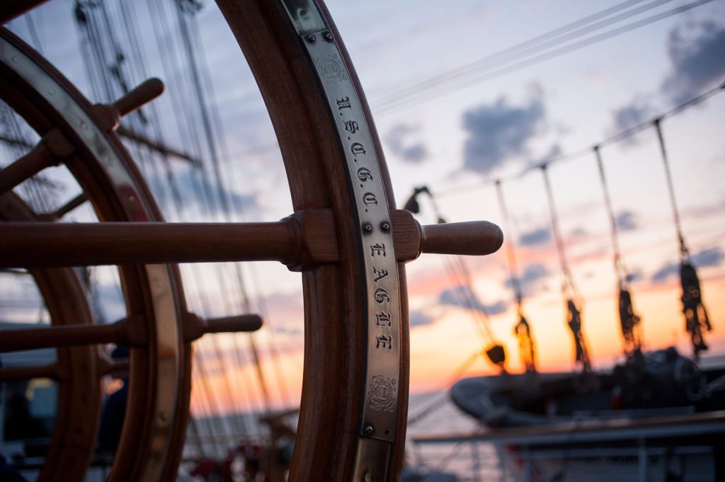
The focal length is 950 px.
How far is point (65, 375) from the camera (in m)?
2.38
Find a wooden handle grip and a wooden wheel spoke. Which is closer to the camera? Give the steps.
Wooden handle grip: at (461, 238), depth ≈ 153.7 cm
Wooden wheel spoke: at (219, 325), depth ≈ 223.8 cm
Comparison: 153.7 < 223.8
Answer: wooden handle grip
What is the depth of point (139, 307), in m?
2.03
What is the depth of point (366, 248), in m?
1.43
